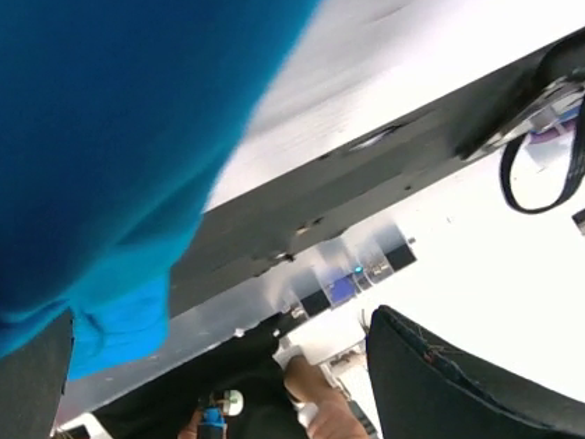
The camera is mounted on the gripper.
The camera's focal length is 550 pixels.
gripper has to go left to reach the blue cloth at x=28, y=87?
Yes.

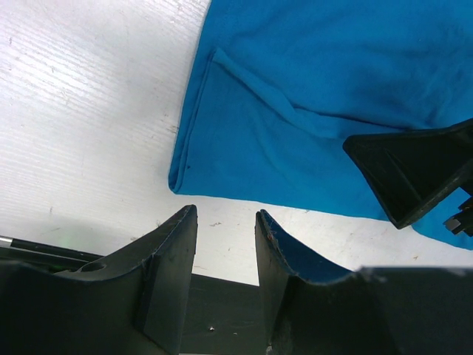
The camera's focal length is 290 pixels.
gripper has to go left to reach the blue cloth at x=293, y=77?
No.

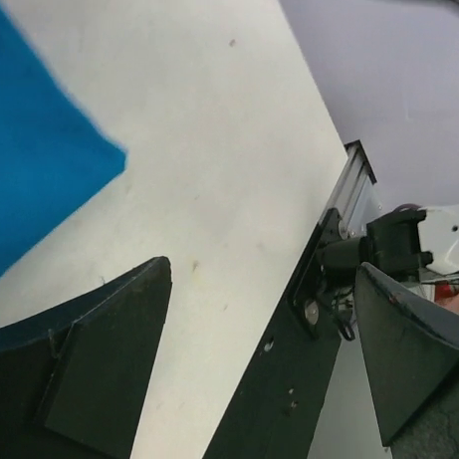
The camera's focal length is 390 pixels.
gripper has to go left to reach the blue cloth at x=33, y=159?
Yes.

